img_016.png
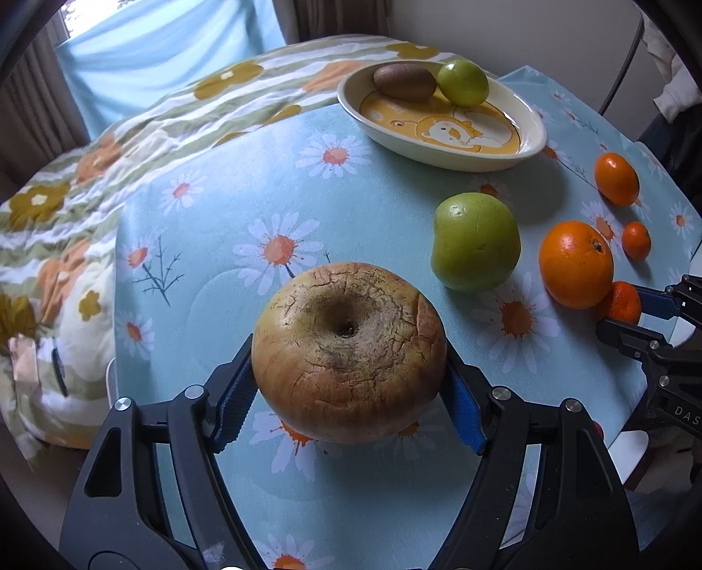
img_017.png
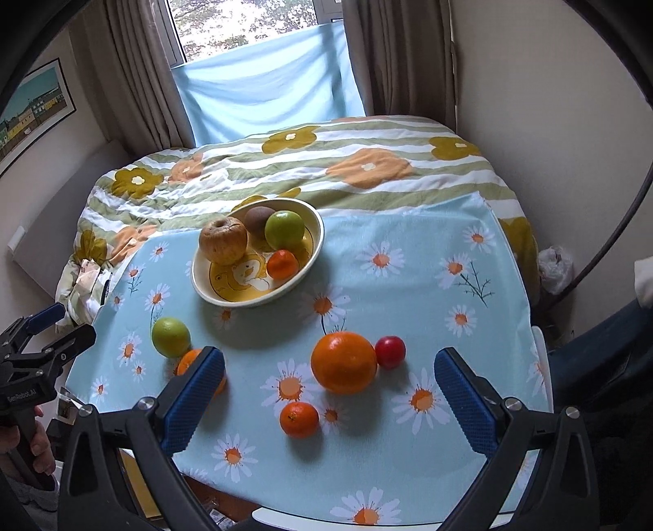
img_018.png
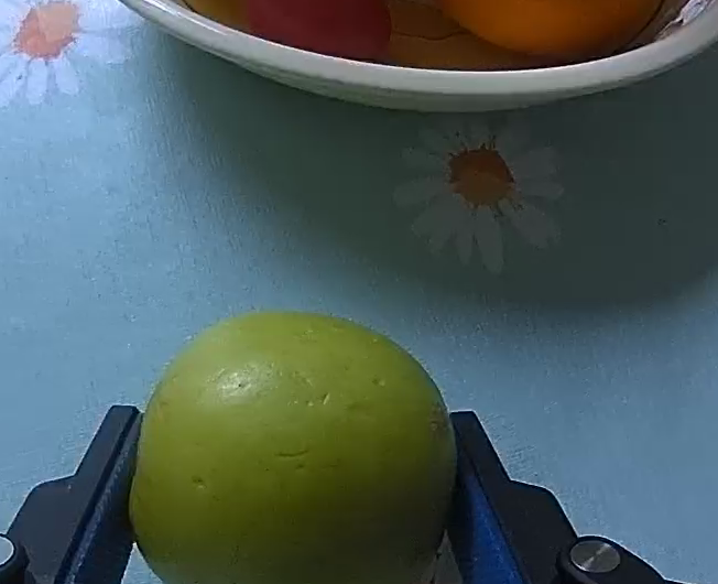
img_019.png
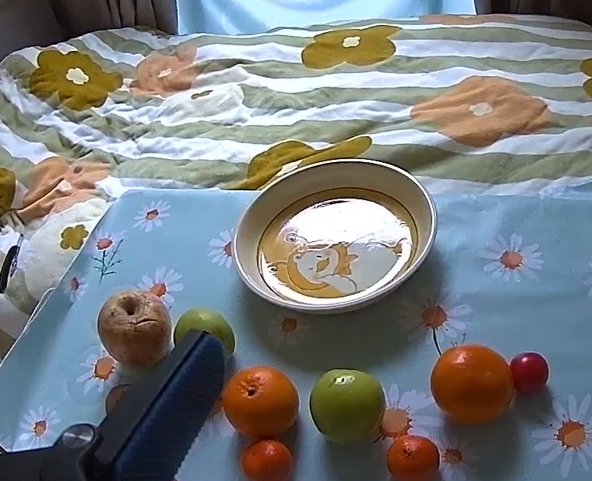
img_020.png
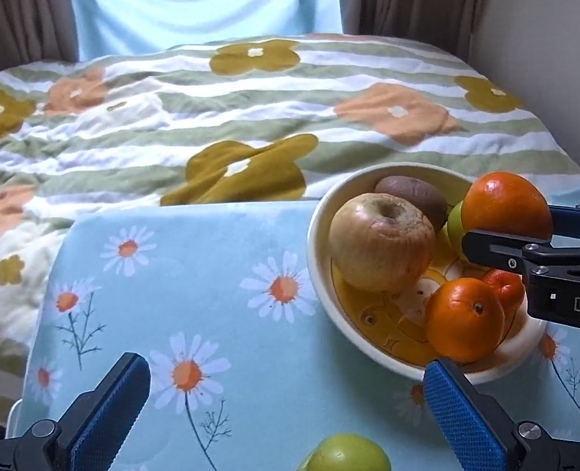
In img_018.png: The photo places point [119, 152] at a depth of 154 millimetres.
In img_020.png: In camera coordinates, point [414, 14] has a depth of 1115 millimetres.
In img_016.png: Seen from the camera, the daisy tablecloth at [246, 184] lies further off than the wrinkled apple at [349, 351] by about 126 millimetres.
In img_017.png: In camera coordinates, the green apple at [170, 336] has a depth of 253 millimetres.
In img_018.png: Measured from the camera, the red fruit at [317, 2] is 133 millimetres away.
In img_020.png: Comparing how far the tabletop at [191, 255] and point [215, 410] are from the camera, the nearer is point [215, 410].
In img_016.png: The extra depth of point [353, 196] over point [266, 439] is 71 millimetres.
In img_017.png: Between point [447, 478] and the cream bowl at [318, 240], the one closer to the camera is point [447, 478].
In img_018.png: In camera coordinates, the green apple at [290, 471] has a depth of 86 millimetres.
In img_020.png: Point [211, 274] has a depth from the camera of 264 millimetres.
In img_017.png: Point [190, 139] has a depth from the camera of 1319 millimetres.
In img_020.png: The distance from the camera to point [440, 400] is 94 millimetres.
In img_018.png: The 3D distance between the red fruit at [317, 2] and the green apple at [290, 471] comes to 96 millimetres.
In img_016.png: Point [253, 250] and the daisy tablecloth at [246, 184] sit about 67 millimetres from each other.
